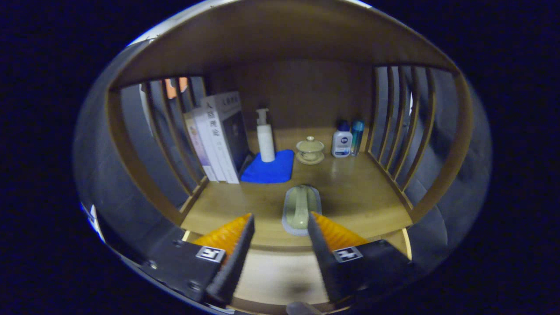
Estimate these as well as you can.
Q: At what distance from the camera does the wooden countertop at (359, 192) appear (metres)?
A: Around 0.294 m.
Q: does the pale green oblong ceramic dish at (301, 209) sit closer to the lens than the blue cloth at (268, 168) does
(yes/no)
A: Yes.
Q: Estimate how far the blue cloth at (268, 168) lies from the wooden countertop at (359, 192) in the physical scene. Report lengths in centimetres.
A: Around 26.1 cm.
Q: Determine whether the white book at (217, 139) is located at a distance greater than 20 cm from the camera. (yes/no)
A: Yes.
